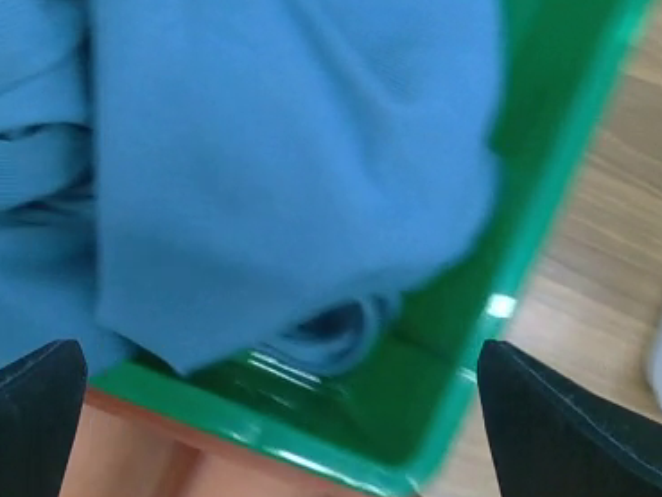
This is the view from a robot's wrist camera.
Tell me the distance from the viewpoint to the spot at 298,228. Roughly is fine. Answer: roughly 20 cm
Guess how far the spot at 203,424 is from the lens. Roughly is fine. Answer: roughly 21 cm
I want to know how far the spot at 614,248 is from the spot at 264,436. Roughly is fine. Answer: roughly 19 cm
